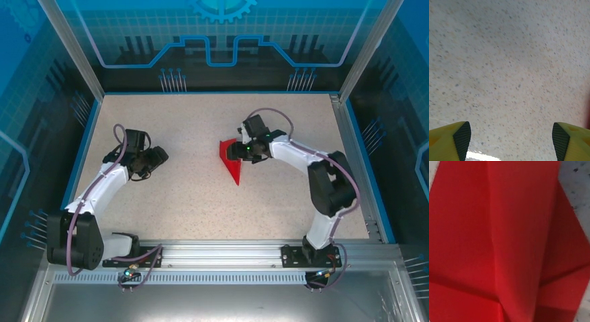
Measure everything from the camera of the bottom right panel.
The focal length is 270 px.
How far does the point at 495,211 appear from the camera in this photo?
0.144 metres

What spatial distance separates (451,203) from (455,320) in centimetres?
6.4

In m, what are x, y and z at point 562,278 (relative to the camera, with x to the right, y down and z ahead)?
(0.028, 0.020, 0.145)

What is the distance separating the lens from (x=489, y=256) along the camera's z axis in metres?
0.147

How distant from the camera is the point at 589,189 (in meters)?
0.149

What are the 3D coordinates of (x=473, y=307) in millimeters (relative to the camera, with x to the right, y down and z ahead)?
(-20, 36, 144)

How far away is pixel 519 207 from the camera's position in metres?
0.128

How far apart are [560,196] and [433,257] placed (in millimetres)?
75

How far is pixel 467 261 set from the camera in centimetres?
14.4

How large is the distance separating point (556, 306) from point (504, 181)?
7.1cm

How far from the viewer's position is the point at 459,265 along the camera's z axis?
143mm

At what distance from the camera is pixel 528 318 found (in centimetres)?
12.6

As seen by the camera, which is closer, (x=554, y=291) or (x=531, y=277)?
(x=531, y=277)

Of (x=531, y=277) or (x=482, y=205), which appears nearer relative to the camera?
(x=531, y=277)

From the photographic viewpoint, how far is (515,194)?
0.129 metres

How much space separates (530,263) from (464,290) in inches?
1.66

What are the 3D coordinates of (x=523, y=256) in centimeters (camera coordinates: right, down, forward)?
(0.6, 0.7, 12.7)

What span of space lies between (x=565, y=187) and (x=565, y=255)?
0.124ft

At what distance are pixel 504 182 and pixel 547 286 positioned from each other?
59 mm

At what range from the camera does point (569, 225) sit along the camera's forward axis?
0.147 meters
